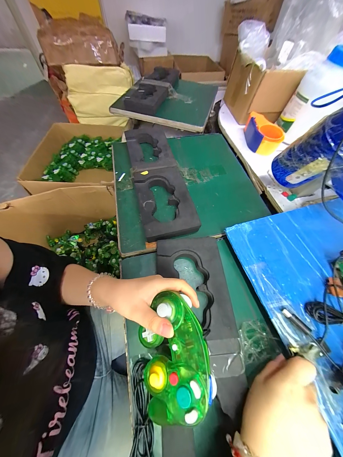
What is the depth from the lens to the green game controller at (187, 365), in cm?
19.1
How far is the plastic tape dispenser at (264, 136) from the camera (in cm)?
49.9
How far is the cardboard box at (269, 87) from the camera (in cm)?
55.3
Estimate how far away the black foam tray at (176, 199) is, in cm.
37.6
